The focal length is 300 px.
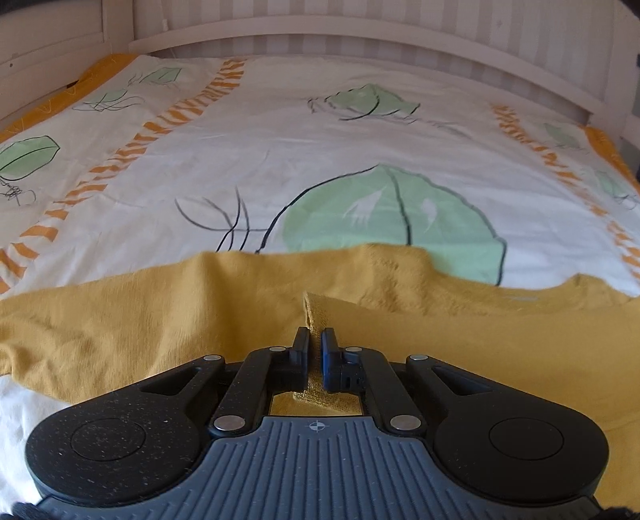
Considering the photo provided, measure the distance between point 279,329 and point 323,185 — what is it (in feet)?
0.629

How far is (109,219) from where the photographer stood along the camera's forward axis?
0.260 m

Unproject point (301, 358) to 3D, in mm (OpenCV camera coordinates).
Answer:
(-5, 32, 103)

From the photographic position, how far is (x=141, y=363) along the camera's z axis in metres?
0.152

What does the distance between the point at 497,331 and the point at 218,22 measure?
1.036 meters

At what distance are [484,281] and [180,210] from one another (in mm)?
292

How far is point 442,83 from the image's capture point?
700mm

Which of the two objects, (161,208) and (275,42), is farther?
(275,42)

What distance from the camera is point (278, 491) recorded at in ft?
0.136

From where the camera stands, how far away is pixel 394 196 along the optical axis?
31.0cm

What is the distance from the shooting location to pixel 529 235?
0.869 ft

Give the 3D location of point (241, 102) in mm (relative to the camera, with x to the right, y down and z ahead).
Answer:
(-161, -357, 557)

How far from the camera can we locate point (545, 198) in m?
0.323

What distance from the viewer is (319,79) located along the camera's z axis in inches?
26.61

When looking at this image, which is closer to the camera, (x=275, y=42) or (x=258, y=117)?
(x=258, y=117)

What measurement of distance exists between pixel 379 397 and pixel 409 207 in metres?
0.258

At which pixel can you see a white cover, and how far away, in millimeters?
(279, 159), 365 millimeters

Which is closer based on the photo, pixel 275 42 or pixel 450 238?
pixel 450 238
